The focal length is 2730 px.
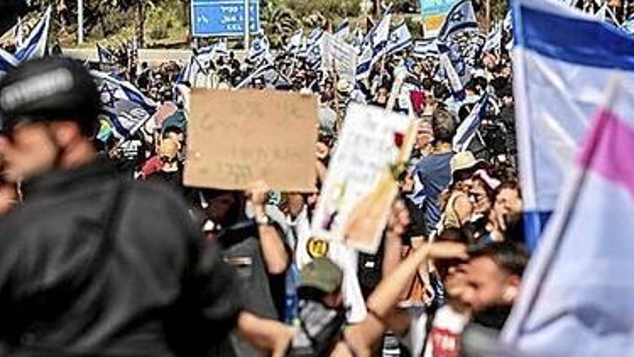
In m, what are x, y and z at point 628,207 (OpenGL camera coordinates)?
(0.61, -0.06, -5.31)

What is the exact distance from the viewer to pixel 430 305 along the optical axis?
13204 millimetres

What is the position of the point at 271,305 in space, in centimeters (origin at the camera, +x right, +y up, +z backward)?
(-17, -47, -1017)

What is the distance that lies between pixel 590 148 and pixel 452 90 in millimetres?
25313

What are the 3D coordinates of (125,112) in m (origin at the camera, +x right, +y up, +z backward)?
(-1.82, 0.63, -26.04)

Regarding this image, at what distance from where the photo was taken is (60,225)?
5507 mm

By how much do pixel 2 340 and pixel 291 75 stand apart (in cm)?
3575

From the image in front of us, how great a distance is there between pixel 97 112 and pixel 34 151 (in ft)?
0.59

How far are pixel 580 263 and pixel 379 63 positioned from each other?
3153cm

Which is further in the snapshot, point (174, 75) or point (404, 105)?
point (174, 75)

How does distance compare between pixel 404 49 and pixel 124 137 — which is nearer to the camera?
pixel 124 137

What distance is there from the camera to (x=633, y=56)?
8.68 meters

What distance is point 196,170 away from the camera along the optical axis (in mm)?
9852

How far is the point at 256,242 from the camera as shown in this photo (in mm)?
10175

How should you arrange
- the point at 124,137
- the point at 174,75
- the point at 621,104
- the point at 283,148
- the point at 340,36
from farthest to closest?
the point at 174,75, the point at 340,36, the point at 124,137, the point at 283,148, the point at 621,104

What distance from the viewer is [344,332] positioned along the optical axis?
905cm

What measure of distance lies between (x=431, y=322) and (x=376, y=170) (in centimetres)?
164

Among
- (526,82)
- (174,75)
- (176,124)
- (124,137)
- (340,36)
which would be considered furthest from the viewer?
(174,75)

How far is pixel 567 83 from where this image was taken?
8.26 m

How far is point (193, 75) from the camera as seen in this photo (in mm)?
35673

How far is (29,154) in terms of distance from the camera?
18.9 feet

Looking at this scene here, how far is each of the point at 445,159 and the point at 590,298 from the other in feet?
38.8

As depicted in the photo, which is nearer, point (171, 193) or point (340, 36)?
point (171, 193)
